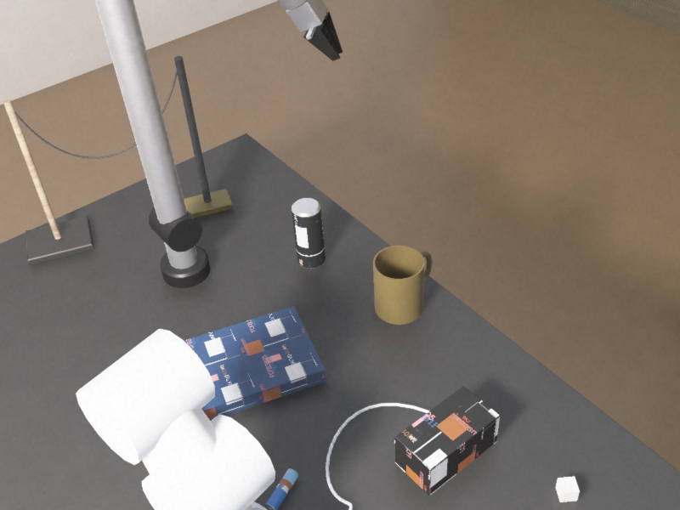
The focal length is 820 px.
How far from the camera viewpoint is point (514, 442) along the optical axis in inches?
48.66

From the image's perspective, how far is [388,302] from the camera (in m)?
1.396

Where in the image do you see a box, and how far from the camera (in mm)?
(446, 439), 1167 mm

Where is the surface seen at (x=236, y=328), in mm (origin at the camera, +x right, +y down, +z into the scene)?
(-176, 125, 1399)

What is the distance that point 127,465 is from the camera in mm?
1242

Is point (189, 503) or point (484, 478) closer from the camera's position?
point (189, 503)

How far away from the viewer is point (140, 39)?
1.217 metres

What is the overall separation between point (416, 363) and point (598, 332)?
4.039 feet

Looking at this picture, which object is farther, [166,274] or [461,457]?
[166,274]

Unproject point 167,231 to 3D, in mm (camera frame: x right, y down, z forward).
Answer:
(-300, -41, 1431)

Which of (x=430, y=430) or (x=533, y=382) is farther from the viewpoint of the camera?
(x=533, y=382)

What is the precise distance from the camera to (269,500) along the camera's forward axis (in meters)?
1.166

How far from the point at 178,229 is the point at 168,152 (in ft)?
0.486

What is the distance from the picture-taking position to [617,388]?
7.414 ft

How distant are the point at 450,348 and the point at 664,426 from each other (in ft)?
3.505

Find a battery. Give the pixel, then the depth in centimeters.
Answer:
[281,490], 117.7 centimeters

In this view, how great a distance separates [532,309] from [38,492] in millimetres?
1654

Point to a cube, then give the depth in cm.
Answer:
(567, 489), 114.6 cm

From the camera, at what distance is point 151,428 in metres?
0.923

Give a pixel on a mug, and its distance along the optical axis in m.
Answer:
(399, 293), 1.375 m

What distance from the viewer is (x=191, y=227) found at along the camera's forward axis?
145.0 centimetres
